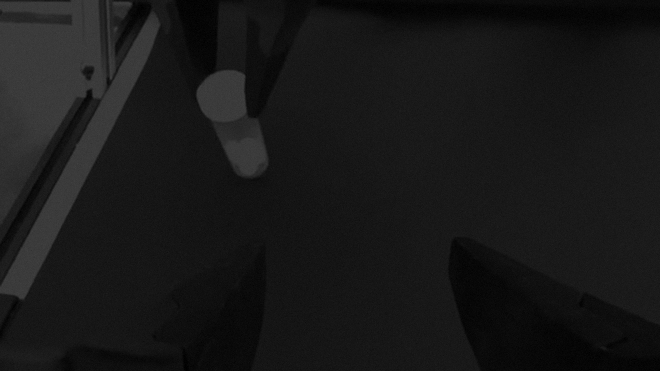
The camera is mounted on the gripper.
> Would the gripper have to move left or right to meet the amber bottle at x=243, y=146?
left
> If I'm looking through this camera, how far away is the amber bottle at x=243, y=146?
around 240 millimeters
